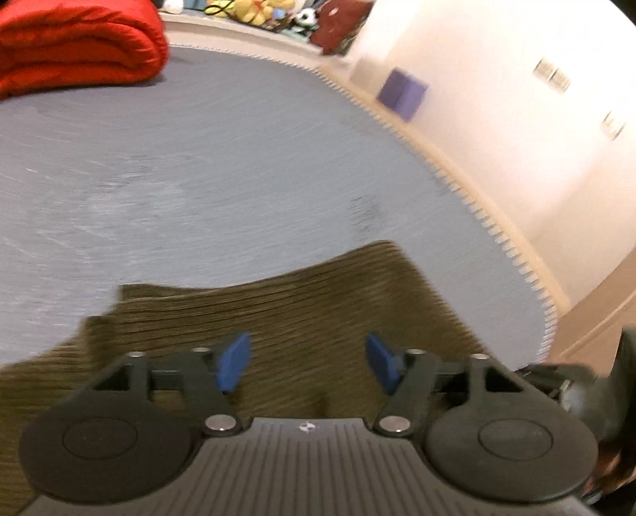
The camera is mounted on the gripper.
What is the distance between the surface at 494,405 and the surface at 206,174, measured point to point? The real-world distance between the surface at 494,405 and the surface at 206,174 is approximately 45.6cm.
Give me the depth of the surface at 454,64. The range from the camera to the surface at 454,64 is 107.6cm.
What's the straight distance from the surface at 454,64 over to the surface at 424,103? The straight-line distance between the surface at 454,64 and the surface at 424,103 is 27.5cm.
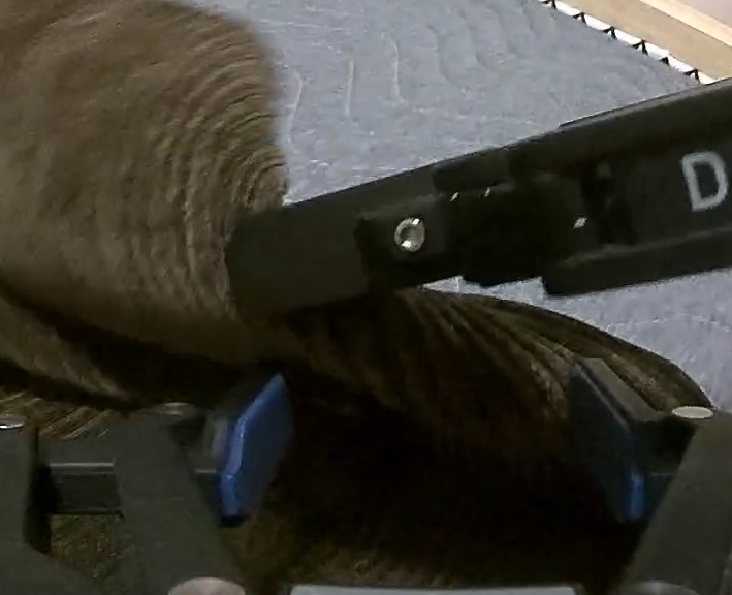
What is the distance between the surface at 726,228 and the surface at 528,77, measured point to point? The real-world distance between the surface at 726,228 and the surface at 528,77 is approximately 50.5cm.
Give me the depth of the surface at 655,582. The range from the camera to the surface at 655,582 is 6.5cm.
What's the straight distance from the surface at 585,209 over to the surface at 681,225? The straight-line distance between the surface at 585,209 and the surface at 681,225 is 1.5cm.
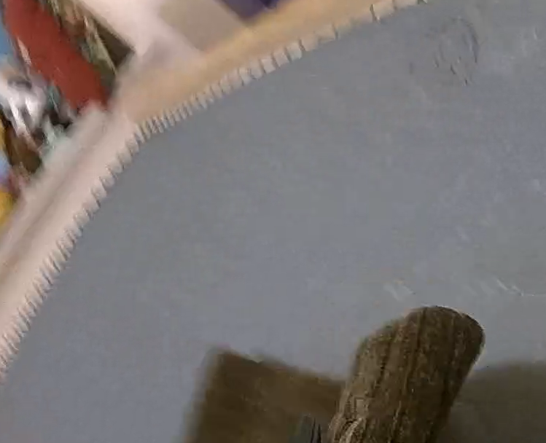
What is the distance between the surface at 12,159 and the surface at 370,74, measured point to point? The real-world distance between the surface at 12,159 and the surface at 370,74 is approximately 108.6cm.
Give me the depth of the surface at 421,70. The range from the camera to the surface at 421,70 is 35.3cm.
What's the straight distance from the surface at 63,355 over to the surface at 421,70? The straight-line distance between the surface at 63,355 and the surface at 421,70 is 52.6cm.
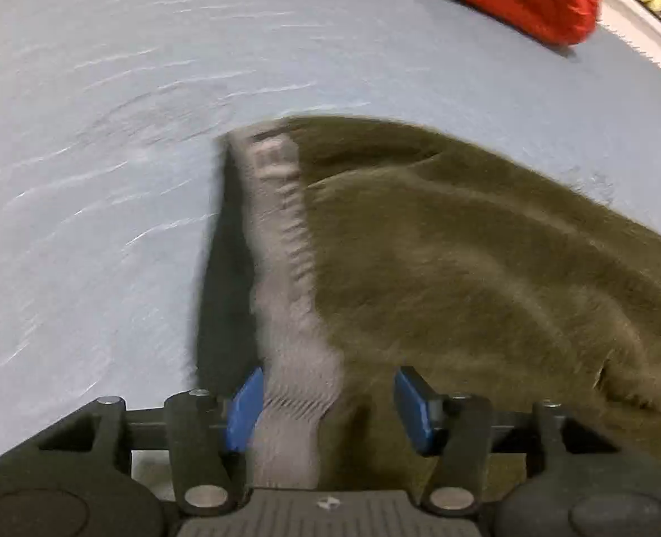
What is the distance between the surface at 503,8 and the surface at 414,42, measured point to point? The real-world distance between the surface at 503,8 and the surface at 414,42 is approximately 29.4cm.
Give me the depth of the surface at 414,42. The range from the camera to the surface at 414,42 is 49.6cm.
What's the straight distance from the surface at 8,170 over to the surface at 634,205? The straight-line distance between the surface at 8,170 and the surface at 634,205 is 69.2cm.
